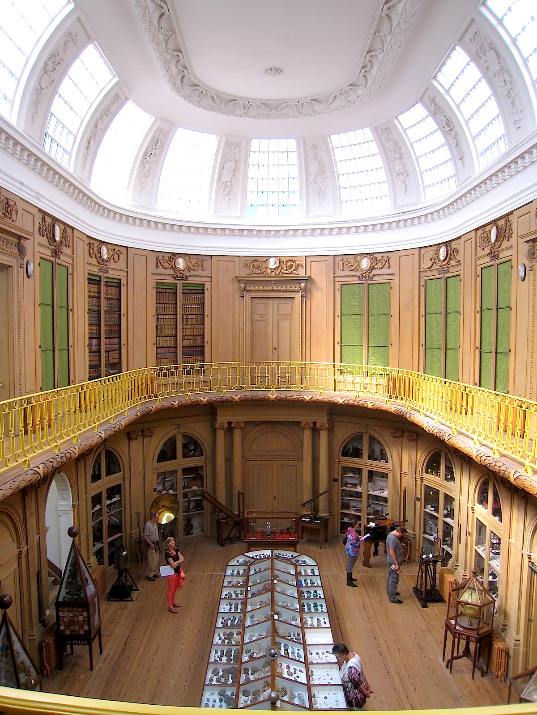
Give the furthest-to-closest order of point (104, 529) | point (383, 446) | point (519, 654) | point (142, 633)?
point (383, 446) → point (104, 529) → point (142, 633) → point (519, 654)

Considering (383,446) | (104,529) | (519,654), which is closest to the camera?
(519,654)

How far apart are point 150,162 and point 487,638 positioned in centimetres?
1297

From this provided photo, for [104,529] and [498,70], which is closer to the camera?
[498,70]

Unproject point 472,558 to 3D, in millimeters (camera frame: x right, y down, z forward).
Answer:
(4052, 3999, 9188)

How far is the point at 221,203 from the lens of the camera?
1388 cm

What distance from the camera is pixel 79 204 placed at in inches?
406

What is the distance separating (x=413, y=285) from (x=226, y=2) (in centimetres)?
781

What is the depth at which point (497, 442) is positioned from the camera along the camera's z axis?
683 cm

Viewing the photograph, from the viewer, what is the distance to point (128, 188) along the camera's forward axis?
490 inches

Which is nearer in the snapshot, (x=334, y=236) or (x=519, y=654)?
(x=519, y=654)

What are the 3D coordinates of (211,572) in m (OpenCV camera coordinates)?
(-1.38, 5.26, 11.27)

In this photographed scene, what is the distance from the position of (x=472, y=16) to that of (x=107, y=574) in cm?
1362

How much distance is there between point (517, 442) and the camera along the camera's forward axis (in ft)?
20.5

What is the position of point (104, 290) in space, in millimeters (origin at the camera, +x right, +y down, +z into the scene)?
(-4109, -1683, 11547)

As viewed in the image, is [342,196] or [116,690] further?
[342,196]

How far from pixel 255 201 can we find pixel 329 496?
9.12 meters

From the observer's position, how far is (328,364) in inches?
520

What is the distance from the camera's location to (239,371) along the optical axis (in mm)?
13359

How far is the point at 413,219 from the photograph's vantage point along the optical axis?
12336mm

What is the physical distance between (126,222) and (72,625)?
9.29 meters

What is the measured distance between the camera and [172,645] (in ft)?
28.0

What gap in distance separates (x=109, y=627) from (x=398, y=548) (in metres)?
6.22
